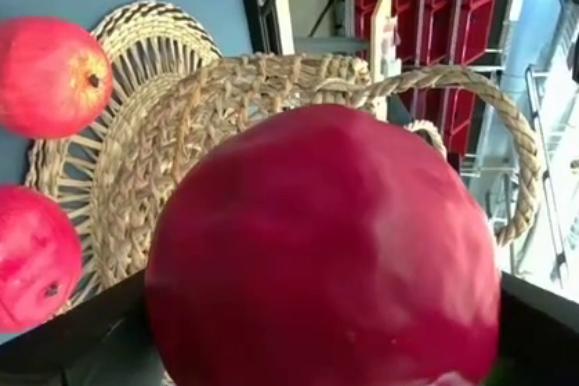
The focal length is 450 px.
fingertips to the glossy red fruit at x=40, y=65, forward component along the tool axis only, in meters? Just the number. 0.16
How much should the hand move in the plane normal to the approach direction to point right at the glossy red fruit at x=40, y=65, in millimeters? 136 to the left and 38 up
